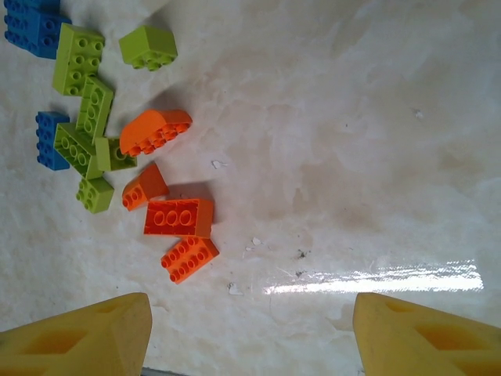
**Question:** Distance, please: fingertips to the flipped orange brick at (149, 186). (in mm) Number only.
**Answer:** 215

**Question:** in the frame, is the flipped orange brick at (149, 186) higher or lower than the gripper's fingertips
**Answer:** Higher.

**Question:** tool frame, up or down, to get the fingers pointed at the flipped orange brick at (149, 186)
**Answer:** down

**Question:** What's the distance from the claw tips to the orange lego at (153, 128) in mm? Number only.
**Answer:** 194

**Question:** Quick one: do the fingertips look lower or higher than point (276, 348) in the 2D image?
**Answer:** Higher.

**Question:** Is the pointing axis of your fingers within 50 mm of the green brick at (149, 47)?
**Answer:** No.

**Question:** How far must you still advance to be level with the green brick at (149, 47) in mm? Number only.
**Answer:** 190

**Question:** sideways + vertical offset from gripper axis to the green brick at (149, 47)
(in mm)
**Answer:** 77 left, 70 up

